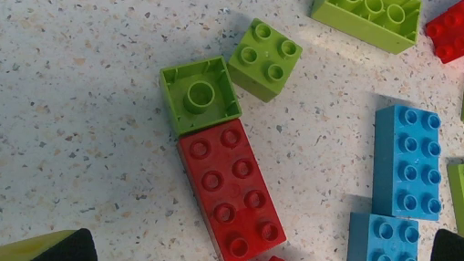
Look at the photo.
**Question:** From this photo, how wide is the small green brick seen at <262, 63>? Give it in inches.
**Answer:** 1.2

**Question:** From this photo, how wide is the blue brick seen at <407, 150>? Give it in inches.
**Answer:** 1.4

**Question:** What's the real length of the blue brick seen at <407, 150>, longest dimension? Give it in inches.
**Answer:** 2.4

